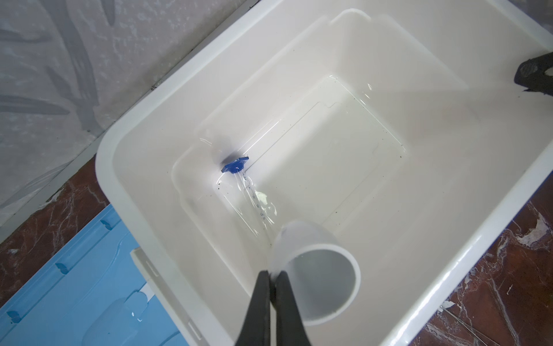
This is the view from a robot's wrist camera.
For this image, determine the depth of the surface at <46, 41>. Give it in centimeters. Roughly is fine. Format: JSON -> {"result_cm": 23}
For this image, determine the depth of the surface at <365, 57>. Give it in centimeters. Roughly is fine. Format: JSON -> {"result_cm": 26}
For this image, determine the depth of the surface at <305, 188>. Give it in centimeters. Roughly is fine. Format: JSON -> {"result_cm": 30}
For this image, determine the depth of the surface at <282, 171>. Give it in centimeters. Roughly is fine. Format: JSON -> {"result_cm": 30}
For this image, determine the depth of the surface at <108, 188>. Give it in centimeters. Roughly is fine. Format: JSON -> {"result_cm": 14}
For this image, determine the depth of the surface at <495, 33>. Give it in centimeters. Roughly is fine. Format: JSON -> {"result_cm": 17}
